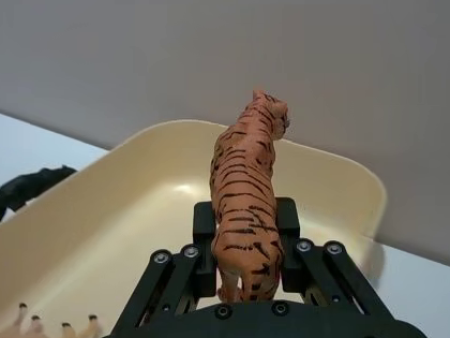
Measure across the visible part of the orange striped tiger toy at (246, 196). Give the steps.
Real span ≈ 2.5 cm
Edge pixels: (210, 195), (274, 198)
Span in pixels = √((274 − 210)² + (198 − 195)²) = 64 px
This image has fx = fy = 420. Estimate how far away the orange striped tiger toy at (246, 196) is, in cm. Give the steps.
Depth = focal length × real span / span in pixels = 420 × 2.5 / 64 = 16.4 cm
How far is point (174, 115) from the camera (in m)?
0.47
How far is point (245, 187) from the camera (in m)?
0.16
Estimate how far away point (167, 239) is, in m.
0.41
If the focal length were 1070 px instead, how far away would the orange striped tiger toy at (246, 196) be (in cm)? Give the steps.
Depth = focal length × real span / span in pixels = 1070 × 2.5 / 64 = 41.8 cm
